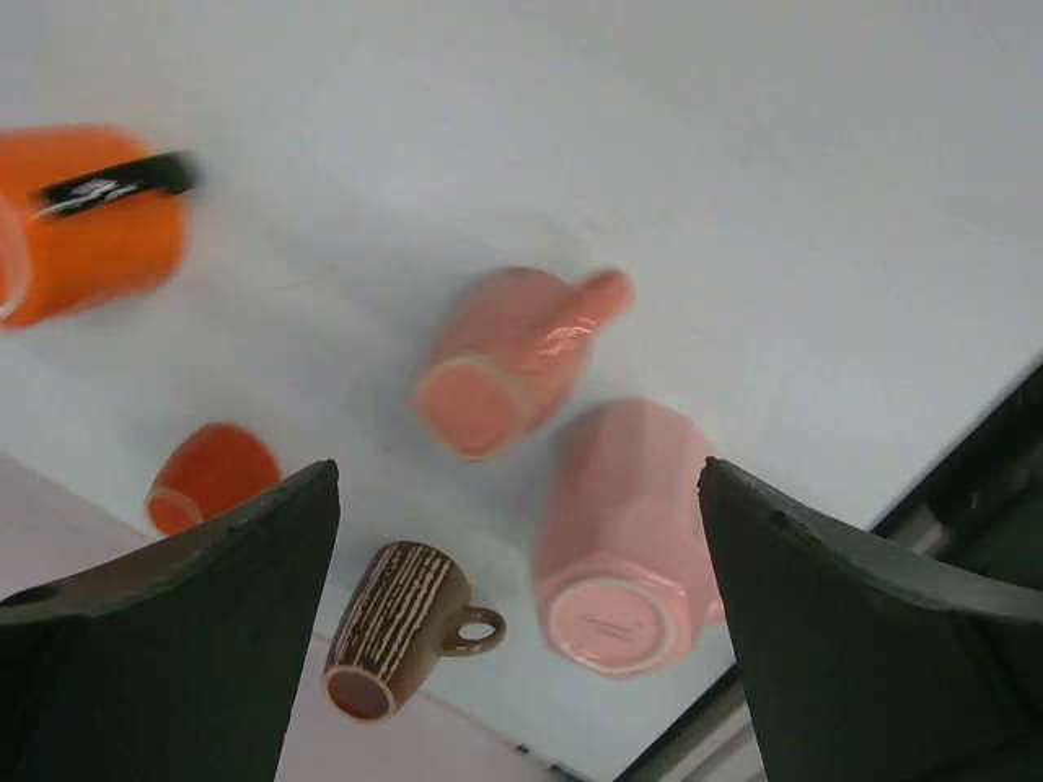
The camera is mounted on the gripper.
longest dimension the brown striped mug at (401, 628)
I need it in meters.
0.097 m.
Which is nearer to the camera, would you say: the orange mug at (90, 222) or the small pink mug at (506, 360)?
The small pink mug.
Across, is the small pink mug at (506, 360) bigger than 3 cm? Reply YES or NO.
YES.
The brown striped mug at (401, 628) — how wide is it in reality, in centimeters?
6.8 cm.
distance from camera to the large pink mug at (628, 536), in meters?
0.232 m.
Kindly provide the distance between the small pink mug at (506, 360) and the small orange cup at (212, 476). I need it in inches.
8.5 in.
